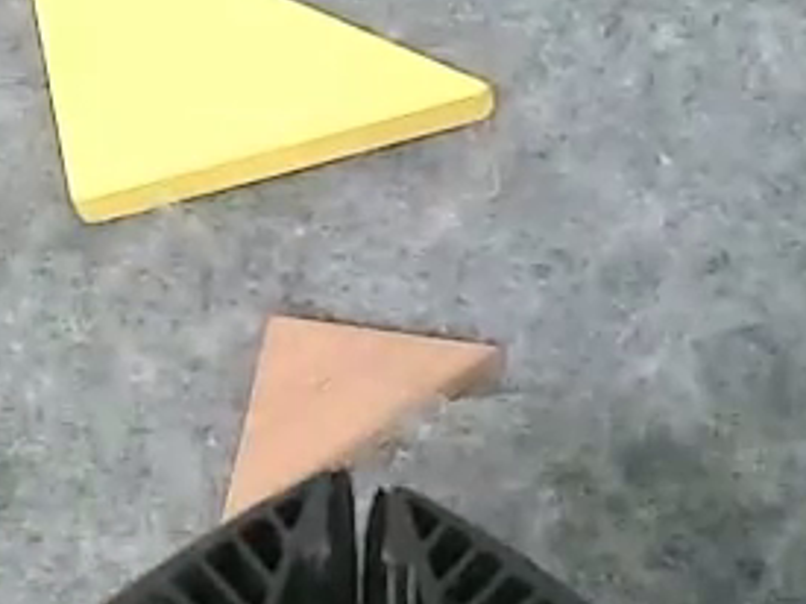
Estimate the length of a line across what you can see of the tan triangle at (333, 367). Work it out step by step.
Physical size ≈ 2.2 cm
Endpoints: (312, 319), (370, 450)
Size in pixels = sqrt((370 - 312)^2 + (450 - 319)^2) = 143 px
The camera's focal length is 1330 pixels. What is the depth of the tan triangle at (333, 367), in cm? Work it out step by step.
Depth = focal length * physical size / size in pixels = 1330 * 2.2 / 143 = 20.5 cm
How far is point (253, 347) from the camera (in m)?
0.21
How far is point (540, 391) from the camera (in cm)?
20.0
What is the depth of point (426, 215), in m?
0.21
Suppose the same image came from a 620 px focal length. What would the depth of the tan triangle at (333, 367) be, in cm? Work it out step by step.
Depth = focal length * physical size / size in pixels = 620 * 2.2 / 143 = 9.5 cm
